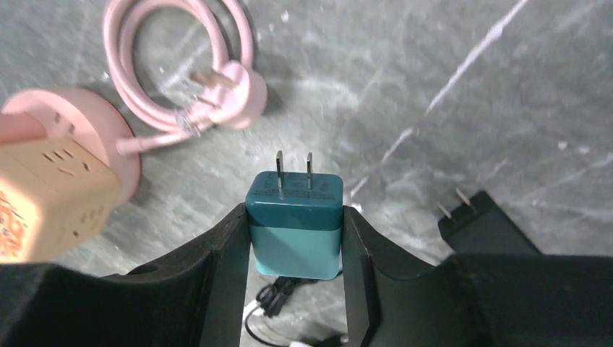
the teal two-prong charger plug @ 293,230 width across: 3.9 cm
sensor-to-round pink socket hub @ 79,122 distance: 21.0 cm
